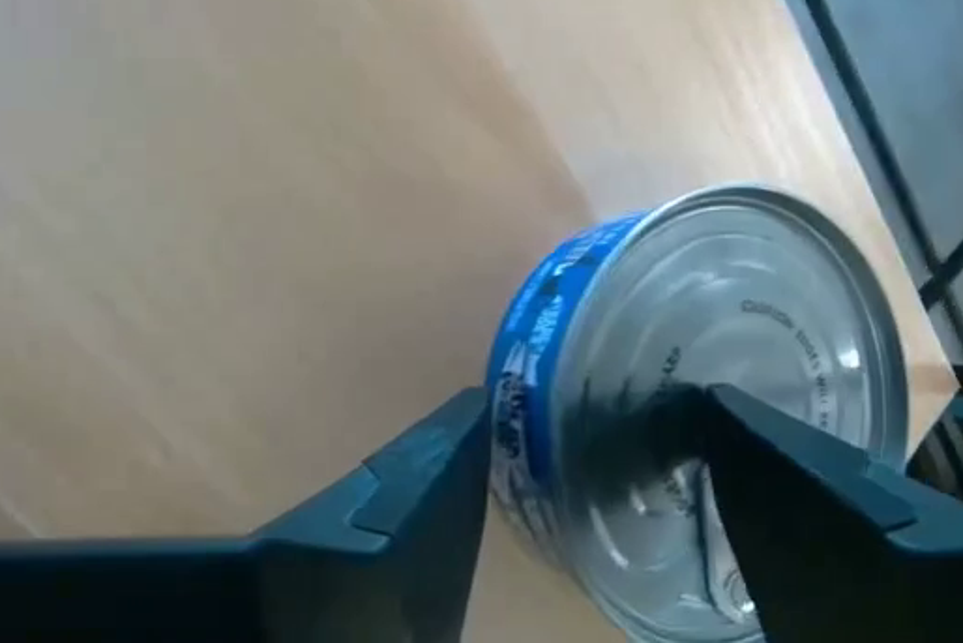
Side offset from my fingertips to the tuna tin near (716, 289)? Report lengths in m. 0.019 meters to the right, roughly.
